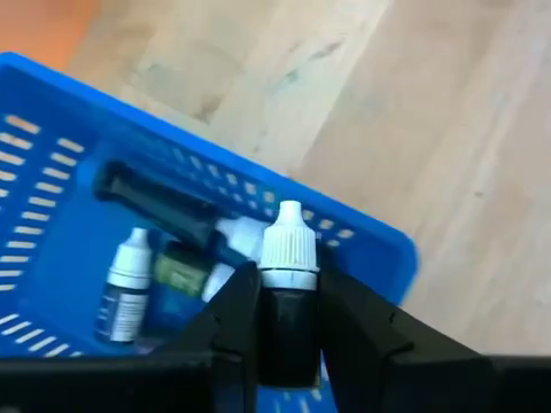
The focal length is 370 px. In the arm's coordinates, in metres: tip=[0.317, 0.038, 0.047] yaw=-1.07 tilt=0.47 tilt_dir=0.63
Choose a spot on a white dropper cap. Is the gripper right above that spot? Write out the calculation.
White dropper cap: at (289, 248)
Spot straight below the gripper: (285, 275)
Error right in the picture ≈ 0.001 m
Error up in the picture ≈ 0.008 m
Picture right, in the arm's axes = (cos(yaw), sin(yaw)) = (cos(-1.07), sin(-1.07)) = (0.480, -0.877)
Picture up, in the arm's axes = (-sin(yaw), cos(yaw)) = (0.877, 0.480)
Move = error right * picture right + error up * picture up = 0.001 * (0.480, -0.877) + 0.008 * (0.877, 0.480) = (0.007, 0.003) m
New position = tip + move = (0.317, 0.038) + (0.007, 0.003) = (0.324, 0.041) m
Distance to move = sqrt(0.007^2 + 0.003^2) = 0.008 m
Lined up (within 0.02 m)? 0.008 < 0.02, so yes
